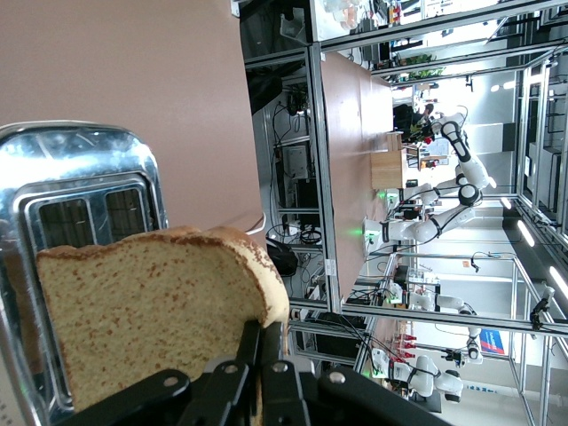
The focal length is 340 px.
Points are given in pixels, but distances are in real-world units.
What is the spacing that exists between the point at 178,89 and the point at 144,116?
0.348 feet

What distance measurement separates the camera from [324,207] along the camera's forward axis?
153.2 centimetres

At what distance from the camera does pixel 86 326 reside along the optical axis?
17.5 cm

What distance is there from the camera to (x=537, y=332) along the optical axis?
138.6 cm

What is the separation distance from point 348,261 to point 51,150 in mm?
1630

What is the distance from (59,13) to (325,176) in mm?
1167

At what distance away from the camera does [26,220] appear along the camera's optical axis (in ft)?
0.73

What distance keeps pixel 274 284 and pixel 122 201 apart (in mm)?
200

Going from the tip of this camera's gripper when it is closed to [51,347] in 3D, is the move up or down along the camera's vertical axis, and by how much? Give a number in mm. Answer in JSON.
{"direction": "down", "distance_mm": 34}

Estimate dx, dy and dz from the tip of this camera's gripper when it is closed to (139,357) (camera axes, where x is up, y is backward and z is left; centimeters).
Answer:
(-1.1, -0.4, 6.1)

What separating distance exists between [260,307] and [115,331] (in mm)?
79

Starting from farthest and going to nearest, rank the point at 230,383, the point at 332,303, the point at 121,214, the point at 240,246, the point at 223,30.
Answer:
the point at 332,303 > the point at 223,30 > the point at 121,214 > the point at 240,246 > the point at 230,383

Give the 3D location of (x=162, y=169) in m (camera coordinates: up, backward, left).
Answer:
(0.075, -0.581, 0.209)

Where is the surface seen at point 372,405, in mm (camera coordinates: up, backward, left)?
(-53, -95, -24)

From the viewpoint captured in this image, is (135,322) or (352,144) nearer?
(135,322)

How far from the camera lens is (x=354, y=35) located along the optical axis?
4.657 ft

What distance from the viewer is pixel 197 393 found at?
0.359ft

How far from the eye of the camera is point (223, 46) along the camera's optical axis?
0.74 m

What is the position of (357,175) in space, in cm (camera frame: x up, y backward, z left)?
(22.2, -194.7, -40.2)

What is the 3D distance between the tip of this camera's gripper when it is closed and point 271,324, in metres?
0.01

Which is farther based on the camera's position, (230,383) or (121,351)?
(121,351)

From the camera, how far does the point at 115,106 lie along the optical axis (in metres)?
0.49

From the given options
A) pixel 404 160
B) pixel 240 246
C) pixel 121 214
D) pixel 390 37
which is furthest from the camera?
pixel 404 160

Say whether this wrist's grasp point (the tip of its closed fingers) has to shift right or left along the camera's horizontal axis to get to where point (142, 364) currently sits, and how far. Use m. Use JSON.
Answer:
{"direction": "left", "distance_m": 0.060}

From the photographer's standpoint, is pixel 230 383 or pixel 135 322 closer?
pixel 230 383

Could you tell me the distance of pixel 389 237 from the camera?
6.990 ft

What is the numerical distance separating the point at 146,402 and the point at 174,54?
62.7 centimetres
